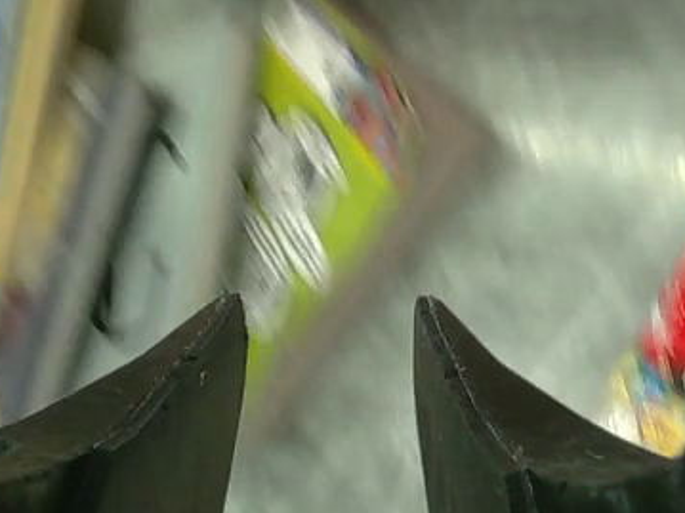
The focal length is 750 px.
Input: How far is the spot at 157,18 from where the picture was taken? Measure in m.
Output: The camera is 0.47m from the spot at 157,18.
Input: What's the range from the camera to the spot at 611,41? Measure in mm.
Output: 276mm.
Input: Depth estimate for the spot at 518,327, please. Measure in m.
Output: 0.29m, roughly.
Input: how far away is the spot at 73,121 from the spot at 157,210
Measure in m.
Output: Straight line: 0.10m.
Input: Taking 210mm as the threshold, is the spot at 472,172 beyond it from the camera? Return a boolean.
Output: True
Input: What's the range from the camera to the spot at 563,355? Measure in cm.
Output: Depth: 28cm.
